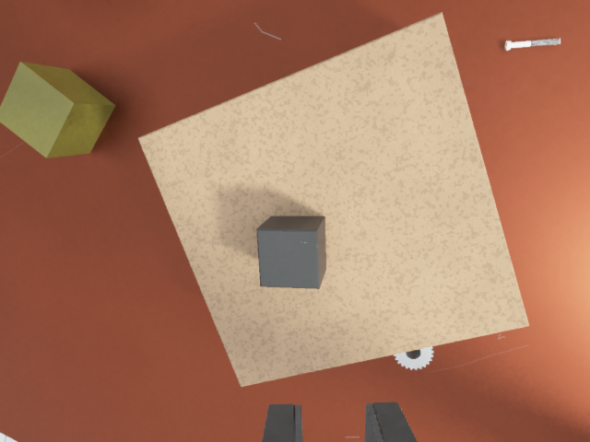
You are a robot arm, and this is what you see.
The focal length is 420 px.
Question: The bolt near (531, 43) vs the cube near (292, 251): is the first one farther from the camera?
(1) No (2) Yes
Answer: 2

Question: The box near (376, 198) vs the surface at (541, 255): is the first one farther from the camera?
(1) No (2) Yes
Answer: 1

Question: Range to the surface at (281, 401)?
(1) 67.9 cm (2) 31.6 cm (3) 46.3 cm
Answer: 2

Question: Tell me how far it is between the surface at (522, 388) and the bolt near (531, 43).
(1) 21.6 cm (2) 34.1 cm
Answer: 1

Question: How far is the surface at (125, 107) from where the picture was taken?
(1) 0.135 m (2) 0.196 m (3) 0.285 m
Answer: 3

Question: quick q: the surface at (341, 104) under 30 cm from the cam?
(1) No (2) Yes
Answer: 2

